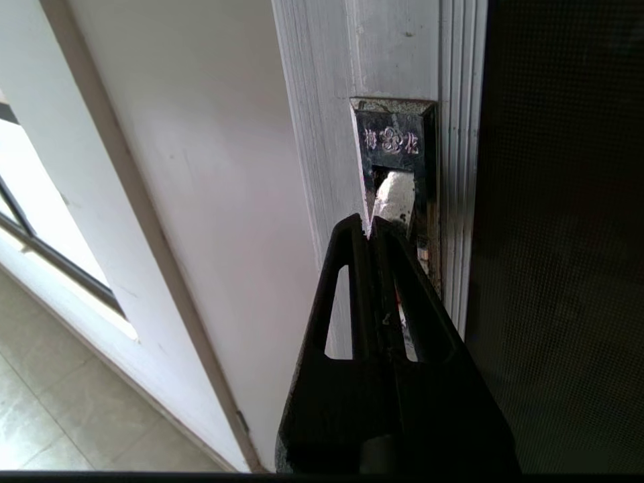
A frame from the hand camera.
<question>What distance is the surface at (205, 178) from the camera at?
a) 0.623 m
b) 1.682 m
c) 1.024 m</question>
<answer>a</answer>
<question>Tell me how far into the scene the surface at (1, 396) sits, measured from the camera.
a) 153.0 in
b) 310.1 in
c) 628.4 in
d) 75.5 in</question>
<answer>d</answer>
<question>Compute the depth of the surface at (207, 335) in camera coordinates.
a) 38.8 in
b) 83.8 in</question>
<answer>a</answer>
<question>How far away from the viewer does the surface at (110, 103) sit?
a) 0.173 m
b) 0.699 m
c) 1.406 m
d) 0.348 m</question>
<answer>b</answer>
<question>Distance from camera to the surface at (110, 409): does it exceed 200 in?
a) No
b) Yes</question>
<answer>a</answer>
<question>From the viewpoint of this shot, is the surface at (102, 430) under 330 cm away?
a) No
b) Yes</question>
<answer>b</answer>
